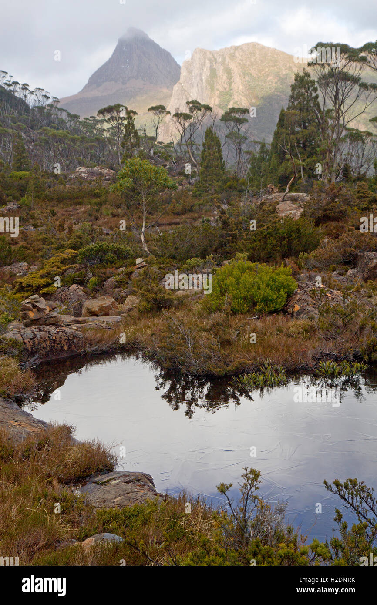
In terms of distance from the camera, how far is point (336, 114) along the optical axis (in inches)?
1406

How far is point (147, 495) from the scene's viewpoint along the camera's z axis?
452cm

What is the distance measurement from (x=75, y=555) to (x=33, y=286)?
14.5m

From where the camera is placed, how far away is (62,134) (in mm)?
69812

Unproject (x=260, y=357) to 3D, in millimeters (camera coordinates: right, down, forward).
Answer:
(1649, 1262, 8938)

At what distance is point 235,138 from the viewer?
215ft

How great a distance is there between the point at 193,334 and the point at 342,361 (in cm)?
347

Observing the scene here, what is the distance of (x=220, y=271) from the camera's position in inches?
501

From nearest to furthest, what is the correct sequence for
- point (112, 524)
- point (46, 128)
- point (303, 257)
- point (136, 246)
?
1. point (112, 524)
2. point (303, 257)
3. point (136, 246)
4. point (46, 128)

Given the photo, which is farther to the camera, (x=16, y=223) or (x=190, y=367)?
(x=16, y=223)

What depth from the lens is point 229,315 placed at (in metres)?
10.9

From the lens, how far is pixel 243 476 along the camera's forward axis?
3715mm

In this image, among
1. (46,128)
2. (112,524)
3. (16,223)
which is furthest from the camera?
(46,128)

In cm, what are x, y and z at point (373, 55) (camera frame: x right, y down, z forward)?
(1617, -2153, 3431)

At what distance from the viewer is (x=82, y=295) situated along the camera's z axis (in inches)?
629

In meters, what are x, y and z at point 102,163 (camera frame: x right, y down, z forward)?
(-15.06, -24.17, 68.50)

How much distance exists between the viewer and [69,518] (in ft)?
13.1

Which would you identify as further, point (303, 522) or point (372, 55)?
point (372, 55)

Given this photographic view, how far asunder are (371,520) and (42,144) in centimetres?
7658

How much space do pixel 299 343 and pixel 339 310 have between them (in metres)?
1.27

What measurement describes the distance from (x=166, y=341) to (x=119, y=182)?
43.1 feet

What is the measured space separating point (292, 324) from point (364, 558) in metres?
7.46

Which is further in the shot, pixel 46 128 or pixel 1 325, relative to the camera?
pixel 46 128
